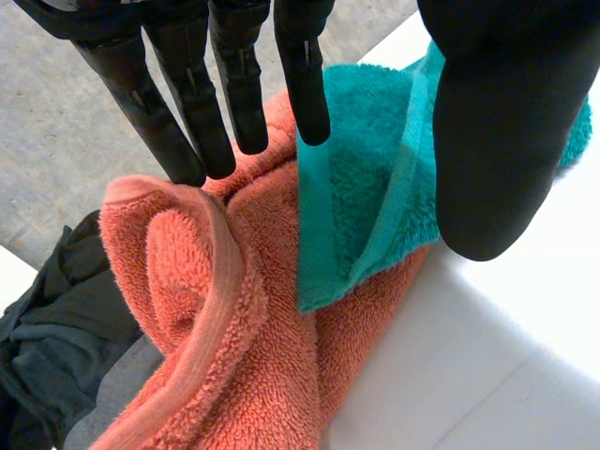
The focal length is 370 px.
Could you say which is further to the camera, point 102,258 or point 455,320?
point 102,258

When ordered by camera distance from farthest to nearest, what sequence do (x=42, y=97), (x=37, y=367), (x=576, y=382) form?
(x=42, y=97) > (x=37, y=367) > (x=576, y=382)

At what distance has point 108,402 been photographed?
0.215 meters

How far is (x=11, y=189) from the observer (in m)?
0.538

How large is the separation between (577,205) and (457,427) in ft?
0.341

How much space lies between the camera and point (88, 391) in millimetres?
227

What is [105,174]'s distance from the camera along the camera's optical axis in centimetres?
57.2

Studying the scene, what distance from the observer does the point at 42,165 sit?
539mm

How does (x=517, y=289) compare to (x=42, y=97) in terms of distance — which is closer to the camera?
(x=517, y=289)

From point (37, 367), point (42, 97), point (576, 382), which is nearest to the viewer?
point (576, 382)

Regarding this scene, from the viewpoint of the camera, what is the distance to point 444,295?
0.159 m

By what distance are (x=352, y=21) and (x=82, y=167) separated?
1.598ft

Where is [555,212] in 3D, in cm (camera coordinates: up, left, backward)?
(0.7, -10.9, -15.6)

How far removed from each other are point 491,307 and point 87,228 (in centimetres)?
34.7

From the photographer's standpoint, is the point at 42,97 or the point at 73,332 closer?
the point at 73,332

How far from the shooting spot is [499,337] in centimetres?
14.3

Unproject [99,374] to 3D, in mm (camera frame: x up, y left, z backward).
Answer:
(-91, 125, -226)

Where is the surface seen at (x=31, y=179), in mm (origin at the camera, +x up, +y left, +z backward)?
(72, 400, -541)

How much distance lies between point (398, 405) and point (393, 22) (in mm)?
638

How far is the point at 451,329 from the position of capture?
0.496 feet

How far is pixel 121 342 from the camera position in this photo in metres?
0.233

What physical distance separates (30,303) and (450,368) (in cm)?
33.2

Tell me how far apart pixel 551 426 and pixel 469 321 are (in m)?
0.042
